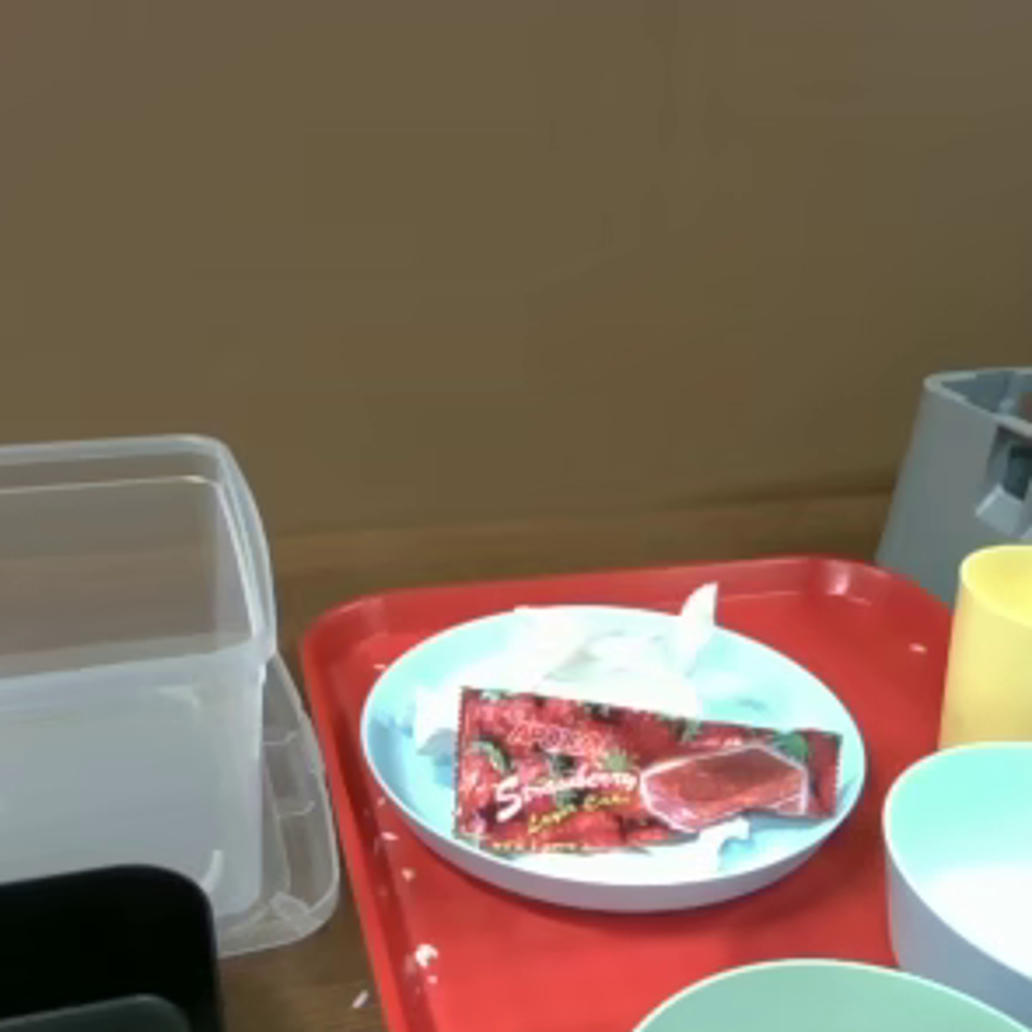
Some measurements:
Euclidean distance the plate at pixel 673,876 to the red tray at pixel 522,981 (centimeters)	6
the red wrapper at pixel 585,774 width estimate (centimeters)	5
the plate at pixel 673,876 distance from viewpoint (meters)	0.37
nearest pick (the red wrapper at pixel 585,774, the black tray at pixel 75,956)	black tray
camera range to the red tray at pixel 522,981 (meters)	0.34
